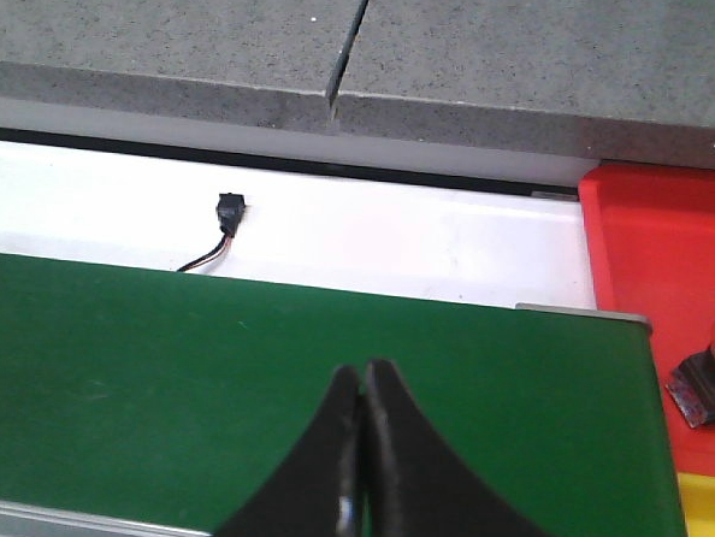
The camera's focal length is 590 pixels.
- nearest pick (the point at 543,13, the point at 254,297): the point at 254,297
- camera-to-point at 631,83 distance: 46.4 centimetres
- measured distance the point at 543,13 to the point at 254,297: 38.2 centimetres
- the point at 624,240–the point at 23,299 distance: 44.1 centimetres
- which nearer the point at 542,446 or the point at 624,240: the point at 542,446
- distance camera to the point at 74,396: 32.8 centimetres
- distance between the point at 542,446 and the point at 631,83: 30.7 centimetres
